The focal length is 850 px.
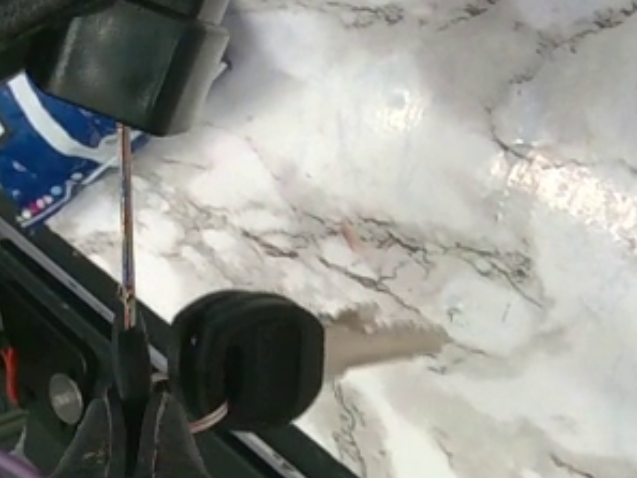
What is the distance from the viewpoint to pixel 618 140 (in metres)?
0.27

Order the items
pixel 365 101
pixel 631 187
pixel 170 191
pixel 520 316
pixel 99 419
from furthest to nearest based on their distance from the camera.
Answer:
pixel 170 191, pixel 365 101, pixel 520 316, pixel 631 187, pixel 99 419

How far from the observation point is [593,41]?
26.4 centimetres

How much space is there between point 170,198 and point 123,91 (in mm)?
274

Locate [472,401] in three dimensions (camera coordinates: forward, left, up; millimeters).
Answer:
(309, -54, -58)

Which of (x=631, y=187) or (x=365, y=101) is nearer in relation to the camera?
(x=631, y=187)

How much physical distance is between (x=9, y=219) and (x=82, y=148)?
0.15 metres

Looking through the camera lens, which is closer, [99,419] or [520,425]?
[99,419]

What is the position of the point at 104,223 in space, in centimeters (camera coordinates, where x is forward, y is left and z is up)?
(42.1, 10.9, 0.8)

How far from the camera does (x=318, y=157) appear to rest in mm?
331

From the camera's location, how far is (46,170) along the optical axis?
380mm

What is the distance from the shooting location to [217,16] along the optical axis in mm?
120

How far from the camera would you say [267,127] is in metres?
0.34

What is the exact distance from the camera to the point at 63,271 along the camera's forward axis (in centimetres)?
45.5

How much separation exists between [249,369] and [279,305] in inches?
0.57

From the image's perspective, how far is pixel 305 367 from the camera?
6.91 inches

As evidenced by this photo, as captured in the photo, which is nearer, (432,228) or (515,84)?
(515,84)

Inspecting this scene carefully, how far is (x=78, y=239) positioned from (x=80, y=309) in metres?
0.04

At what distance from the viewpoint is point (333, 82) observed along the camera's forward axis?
0.32m

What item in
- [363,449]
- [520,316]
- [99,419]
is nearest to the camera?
[99,419]

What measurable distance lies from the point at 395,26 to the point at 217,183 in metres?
0.11

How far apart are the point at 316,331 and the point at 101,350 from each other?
0.29 m

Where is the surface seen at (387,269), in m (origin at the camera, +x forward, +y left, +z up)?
(0.321, -0.024, -0.012)
